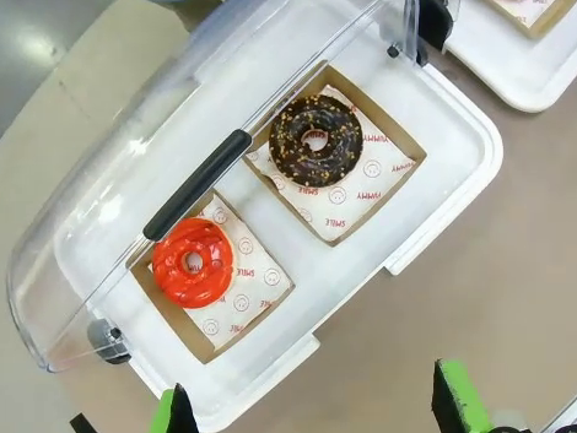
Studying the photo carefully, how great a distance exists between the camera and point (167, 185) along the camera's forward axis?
0.283m

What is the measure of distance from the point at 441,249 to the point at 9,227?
1697 mm

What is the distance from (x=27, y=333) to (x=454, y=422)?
1.112ft

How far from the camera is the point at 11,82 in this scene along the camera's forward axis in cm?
162.7

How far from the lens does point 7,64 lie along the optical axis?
1.645 metres

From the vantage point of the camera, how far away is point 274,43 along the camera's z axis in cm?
28.4

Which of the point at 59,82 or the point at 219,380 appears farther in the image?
the point at 59,82

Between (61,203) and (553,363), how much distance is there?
507mm

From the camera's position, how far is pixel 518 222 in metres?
0.421

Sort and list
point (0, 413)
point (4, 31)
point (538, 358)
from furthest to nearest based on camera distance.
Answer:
point (4, 31) → point (0, 413) → point (538, 358)

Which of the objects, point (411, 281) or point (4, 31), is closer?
point (411, 281)

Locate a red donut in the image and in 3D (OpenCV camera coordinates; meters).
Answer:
(194,261), at (-0.101, 0.048, 0.471)

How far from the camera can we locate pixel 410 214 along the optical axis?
1.425 feet

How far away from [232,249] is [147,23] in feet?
4.523

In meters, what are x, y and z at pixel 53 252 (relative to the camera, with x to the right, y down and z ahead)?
(-0.192, 0.027, 0.329)

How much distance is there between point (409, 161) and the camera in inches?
17.17

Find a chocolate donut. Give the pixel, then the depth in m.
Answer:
(317, 141), 0.436 m

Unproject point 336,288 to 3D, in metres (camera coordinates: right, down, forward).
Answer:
(0.049, 0.073, 0.445)

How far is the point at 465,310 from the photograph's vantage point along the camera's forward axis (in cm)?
42.5
